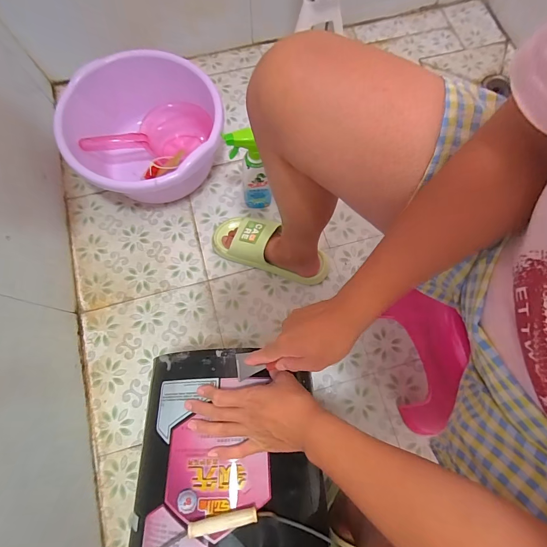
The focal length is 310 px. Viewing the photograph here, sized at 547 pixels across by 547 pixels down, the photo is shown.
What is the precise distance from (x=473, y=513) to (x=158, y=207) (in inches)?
31.08

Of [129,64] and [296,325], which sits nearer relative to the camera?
[296,325]

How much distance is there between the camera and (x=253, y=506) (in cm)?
35.3

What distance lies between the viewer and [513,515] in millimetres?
216

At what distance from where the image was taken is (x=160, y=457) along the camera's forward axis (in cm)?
44.2

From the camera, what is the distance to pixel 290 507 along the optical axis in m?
0.368

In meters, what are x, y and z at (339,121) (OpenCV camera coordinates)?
(0.063, -0.145, 0.296)

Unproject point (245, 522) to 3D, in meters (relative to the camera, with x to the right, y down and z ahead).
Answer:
(-0.030, 0.271, 0.340)

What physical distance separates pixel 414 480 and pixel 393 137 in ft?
0.984

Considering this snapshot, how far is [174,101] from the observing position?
783mm

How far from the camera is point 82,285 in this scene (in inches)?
28.69

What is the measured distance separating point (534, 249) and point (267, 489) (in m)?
0.365

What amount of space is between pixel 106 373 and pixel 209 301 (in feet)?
0.864

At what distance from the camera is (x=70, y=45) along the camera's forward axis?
0.866 m

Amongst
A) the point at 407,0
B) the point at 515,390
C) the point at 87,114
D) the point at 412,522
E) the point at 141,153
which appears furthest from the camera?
the point at 407,0

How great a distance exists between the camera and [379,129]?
295mm

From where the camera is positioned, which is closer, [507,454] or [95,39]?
[507,454]

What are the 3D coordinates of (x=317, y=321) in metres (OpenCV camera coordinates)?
(0.046, 0.050, 0.323)

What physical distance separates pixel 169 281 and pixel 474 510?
65.7 cm

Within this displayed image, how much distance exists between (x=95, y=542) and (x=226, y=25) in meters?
1.319

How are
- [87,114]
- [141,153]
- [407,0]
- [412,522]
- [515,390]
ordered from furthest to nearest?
[407,0] → [141,153] → [87,114] → [515,390] → [412,522]

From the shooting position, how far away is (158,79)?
2.439 ft
